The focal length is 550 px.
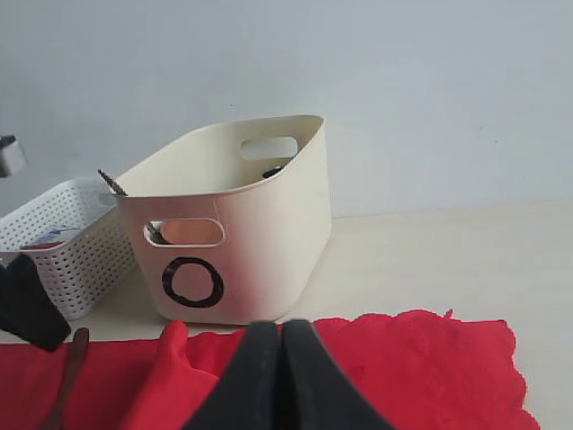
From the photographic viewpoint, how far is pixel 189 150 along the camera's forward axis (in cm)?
65.7

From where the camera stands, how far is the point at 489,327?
0.443 metres

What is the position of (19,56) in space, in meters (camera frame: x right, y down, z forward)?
(-0.341, -0.202, 0.704)

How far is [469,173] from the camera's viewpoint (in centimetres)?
65.6

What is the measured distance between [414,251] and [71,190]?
46.9 centimetres

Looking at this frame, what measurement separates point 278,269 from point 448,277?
0.166 m

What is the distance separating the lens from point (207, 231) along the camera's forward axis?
0.487 metres

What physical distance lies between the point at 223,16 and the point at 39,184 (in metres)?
0.370

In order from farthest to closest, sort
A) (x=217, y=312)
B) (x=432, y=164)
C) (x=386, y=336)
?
(x=432, y=164), (x=217, y=312), (x=386, y=336)

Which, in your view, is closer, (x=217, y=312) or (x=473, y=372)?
(x=473, y=372)

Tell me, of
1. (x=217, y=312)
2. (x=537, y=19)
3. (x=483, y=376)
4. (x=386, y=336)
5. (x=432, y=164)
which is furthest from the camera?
(x=432, y=164)

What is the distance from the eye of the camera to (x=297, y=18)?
2.016ft

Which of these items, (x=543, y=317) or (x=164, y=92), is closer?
(x=543, y=317)

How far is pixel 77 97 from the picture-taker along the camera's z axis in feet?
2.340

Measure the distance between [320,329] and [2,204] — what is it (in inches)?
22.64

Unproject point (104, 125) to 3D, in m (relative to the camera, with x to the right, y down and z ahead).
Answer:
(-0.240, -0.118, 0.724)

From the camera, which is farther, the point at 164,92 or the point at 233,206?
the point at 164,92

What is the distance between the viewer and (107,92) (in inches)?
27.65

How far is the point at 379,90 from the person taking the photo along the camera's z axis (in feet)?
2.075

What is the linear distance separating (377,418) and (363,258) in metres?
0.522

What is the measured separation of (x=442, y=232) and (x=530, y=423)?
0.294 metres

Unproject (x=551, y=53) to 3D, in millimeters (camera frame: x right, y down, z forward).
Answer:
(272, -166, 582)

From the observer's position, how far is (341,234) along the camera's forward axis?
657 millimetres
